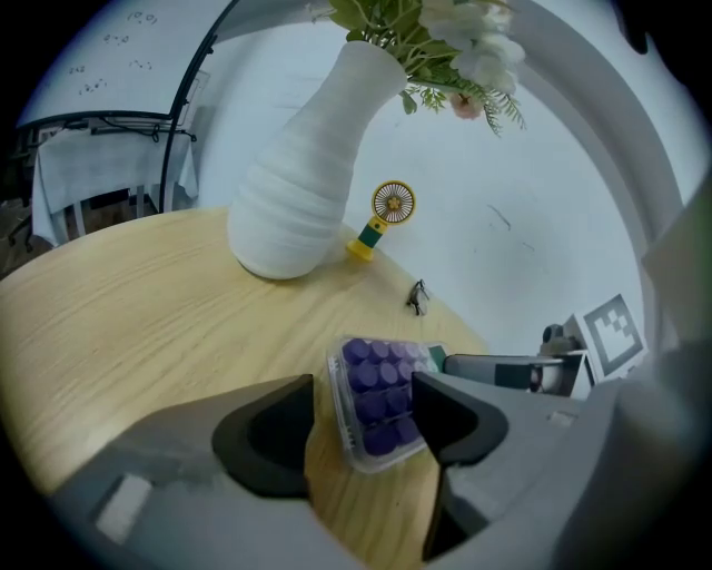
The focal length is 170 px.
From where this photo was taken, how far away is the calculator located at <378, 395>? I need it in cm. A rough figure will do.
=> 9 centimetres
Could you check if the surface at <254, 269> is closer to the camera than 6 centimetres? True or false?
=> false
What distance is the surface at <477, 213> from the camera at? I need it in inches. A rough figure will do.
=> 12 inches
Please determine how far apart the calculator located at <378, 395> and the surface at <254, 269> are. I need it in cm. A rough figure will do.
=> 13 centimetres
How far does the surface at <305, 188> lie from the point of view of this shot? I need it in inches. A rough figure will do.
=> 4 inches
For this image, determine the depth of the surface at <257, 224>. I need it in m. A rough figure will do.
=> 0.10 metres
